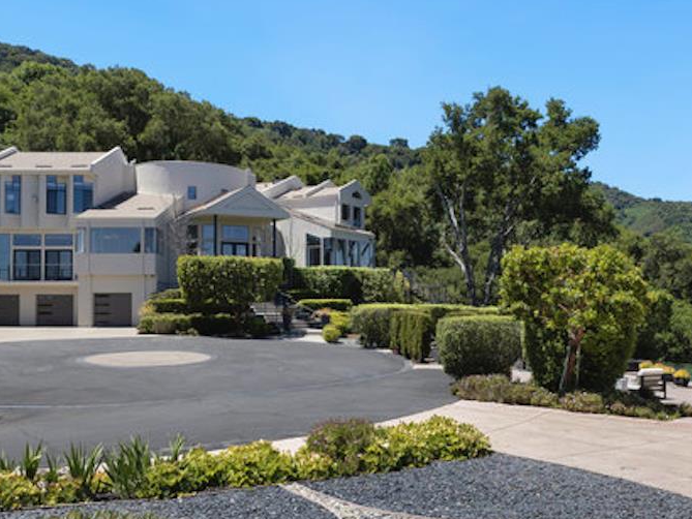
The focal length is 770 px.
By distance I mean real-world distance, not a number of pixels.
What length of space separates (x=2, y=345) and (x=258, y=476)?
22286 mm

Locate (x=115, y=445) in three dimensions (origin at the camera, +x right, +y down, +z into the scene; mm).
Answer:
(-3348, 2734, 12079)

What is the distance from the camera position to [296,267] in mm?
43517

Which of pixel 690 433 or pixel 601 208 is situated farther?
pixel 601 208

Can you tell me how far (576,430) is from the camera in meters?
12.6

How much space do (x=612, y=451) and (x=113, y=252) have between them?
3221 cm

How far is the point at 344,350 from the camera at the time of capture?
26.4 metres

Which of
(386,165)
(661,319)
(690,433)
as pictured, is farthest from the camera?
(386,165)

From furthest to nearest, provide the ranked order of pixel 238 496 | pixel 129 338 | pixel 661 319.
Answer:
pixel 661 319 > pixel 129 338 > pixel 238 496

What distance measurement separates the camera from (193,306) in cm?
3328

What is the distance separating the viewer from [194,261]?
32.6 metres

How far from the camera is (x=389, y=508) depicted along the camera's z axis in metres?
8.05

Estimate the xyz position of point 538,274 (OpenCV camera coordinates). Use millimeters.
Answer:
(3985, 316, 15497)

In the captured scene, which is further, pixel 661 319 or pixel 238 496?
pixel 661 319

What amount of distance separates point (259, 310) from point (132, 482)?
28215mm

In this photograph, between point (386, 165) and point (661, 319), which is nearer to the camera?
point (661, 319)

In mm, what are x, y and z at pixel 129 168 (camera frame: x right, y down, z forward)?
(-12288, -5346, 46345)

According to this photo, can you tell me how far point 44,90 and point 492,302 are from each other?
4548 cm

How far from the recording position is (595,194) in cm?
4584

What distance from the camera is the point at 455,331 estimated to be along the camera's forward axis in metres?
19.1

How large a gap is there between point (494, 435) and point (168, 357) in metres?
14.8

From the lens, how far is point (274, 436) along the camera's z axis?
1245 cm

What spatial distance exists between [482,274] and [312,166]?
78.2ft
